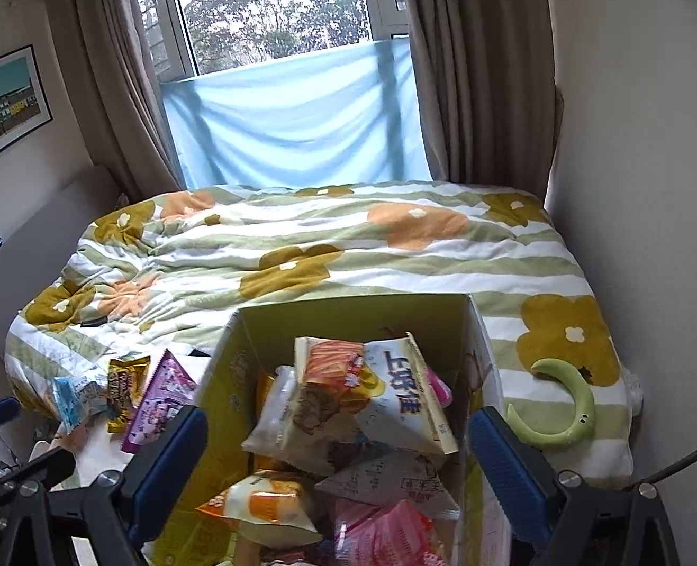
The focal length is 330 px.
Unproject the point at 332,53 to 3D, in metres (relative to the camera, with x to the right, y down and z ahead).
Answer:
(-0.056, -1.014, 1.161)

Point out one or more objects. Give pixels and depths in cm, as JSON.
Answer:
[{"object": "purple bag", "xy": [160, 402], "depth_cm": 29.8}, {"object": "green-lined cardboard box", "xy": [228, 375], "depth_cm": 30.6}, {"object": "floral quilt", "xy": [335, 244], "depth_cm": 93.0}, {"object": "pink bag", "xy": [388, 550], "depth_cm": 14.6}, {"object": "gold bag", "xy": [125, 387], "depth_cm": 36.0}]

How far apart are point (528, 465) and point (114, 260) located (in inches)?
54.95

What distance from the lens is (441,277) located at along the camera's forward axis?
801 millimetres

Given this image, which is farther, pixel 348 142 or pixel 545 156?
pixel 348 142

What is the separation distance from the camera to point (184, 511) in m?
0.198

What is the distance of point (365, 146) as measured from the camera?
1.423m

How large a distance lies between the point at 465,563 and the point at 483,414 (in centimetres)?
19.8

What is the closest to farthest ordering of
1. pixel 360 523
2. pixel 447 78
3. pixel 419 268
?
pixel 360 523 → pixel 419 268 → pixel 447 78

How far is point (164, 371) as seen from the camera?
0.338 metres

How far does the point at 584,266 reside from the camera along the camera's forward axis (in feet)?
2.937

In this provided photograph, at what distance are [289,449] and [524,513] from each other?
0.707 ft

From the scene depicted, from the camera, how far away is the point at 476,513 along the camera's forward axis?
0.187 m

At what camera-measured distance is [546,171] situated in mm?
1114

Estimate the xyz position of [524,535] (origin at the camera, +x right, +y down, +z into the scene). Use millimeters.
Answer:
(48, 64, 57)

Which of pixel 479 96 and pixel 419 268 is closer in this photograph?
pixel 419 268

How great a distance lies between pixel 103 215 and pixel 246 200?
2.707ft

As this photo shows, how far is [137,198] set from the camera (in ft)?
4.800
